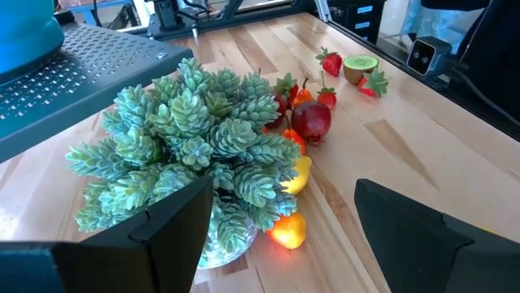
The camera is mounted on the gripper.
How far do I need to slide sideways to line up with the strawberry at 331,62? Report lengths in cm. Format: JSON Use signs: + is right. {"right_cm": 10.6}
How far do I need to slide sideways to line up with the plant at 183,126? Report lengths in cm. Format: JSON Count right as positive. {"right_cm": -5.3}
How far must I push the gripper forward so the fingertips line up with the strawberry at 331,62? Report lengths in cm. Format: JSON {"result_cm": 36.9}
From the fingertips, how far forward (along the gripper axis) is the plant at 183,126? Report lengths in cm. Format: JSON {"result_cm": 4.4}
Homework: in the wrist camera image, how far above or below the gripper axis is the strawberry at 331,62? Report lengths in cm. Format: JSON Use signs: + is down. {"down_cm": -4.2}
